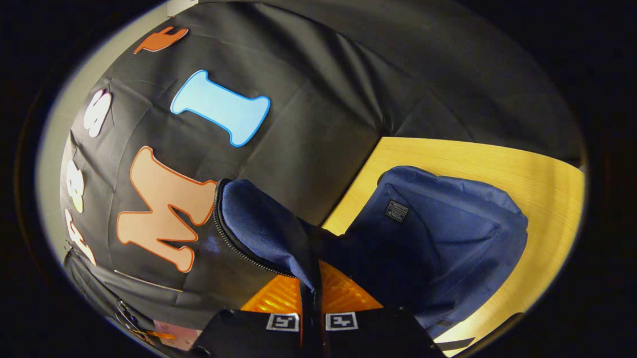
The surface at 401,72 has a depth from the camera of 45.7 centimeters.
A string stretched from the surface at 347,258 to the schoolbag near 438,232 would measure 12.9 centimeters.
Depth-wise, the surface at 186,238 exceeds the surface at 347,258 by 18.4 centimeters.
The surface at 283,75 and the schoolbag near 438,232 differ in depth, and the closer of them is the schoolbag near 438,232.
From the viewpoint of this photo, the surface at 374,93 is 49.3 centimeters away.
The distance of the surface at 309,127 from the surface at 298,175 is about 15.4 centimeters.
The camera depth at the surface at 298,175 is 49.4 centimeters.
